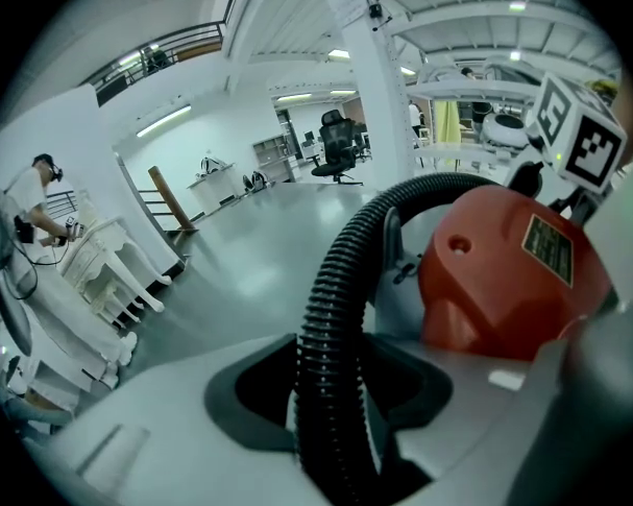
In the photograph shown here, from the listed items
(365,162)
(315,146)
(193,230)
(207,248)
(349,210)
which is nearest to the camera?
(349,210)

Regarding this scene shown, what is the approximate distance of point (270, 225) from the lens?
1.36 metres

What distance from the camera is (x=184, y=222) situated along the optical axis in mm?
2298

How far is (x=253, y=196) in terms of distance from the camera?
9.250ft

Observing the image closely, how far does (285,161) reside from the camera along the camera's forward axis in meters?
3.96

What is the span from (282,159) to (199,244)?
3264 millimetres

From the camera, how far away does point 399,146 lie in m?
0.88

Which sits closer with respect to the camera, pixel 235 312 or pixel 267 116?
pixel 235 312

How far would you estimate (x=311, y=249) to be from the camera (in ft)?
2.86

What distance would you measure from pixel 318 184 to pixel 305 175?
2892mm

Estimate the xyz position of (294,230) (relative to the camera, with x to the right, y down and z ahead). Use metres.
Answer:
(-0.160, -0.168, 1.137)

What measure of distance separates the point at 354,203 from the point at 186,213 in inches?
155.68

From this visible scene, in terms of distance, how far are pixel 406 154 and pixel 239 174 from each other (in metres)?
3.64

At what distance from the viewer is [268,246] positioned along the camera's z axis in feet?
3.52

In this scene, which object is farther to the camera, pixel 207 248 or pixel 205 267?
pixel 207 248

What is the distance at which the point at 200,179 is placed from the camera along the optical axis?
9.218 ft

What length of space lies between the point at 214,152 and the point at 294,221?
3588 millimetres

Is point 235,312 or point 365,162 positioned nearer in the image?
point 235,312

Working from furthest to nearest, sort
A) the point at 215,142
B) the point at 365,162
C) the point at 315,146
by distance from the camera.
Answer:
the point at 315,146
the point at 365,162
the point at 215,142

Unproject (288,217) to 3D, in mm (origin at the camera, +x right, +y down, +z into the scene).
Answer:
(-252, -317, 1380)

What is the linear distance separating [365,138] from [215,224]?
479.6 centimetres

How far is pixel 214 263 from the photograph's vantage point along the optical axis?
1.17 metres

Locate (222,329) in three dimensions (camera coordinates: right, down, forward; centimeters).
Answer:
(-43.6, 34.8, 62.8)
